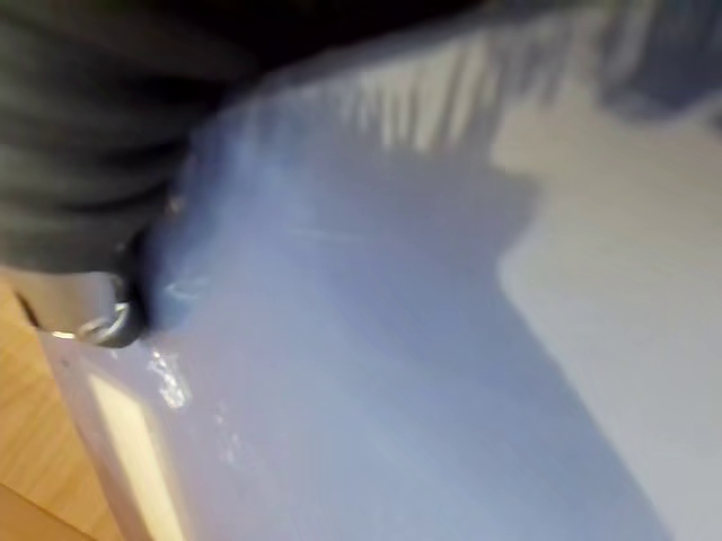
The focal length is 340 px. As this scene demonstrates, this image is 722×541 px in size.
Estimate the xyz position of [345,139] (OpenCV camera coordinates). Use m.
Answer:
(-0.001, -0.027, 0.064)

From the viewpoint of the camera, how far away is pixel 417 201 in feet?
0.189

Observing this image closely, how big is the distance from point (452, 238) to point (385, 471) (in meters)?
0.056

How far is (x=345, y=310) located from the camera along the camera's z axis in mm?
70

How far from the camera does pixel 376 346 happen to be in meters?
0.069

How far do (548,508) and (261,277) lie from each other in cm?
7.3

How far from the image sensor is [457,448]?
0.067 metres

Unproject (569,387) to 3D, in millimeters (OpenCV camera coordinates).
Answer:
(34, 16, 53)

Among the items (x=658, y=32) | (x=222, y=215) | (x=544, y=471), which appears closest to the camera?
(x=658, y=32)

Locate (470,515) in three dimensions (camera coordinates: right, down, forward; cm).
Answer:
(2.5, 4.8, 7.1)

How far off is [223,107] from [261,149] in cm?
1.1

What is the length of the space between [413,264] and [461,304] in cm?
1.1

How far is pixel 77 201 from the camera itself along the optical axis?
0.230 ft

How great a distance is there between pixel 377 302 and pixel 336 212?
0.75 inches

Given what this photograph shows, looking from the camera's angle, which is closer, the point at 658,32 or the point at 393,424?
the point at 658,32

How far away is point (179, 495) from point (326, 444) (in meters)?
0.088

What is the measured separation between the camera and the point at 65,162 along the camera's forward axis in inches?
2.46

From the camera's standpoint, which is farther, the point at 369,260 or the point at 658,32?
the point at 369,260

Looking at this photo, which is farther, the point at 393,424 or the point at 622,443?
the point at 393,424

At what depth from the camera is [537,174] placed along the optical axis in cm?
4.7

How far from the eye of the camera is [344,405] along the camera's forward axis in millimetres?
78

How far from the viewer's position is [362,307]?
0.068 metres

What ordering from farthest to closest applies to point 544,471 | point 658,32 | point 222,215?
point 222,215, point 544,471, point 658,32
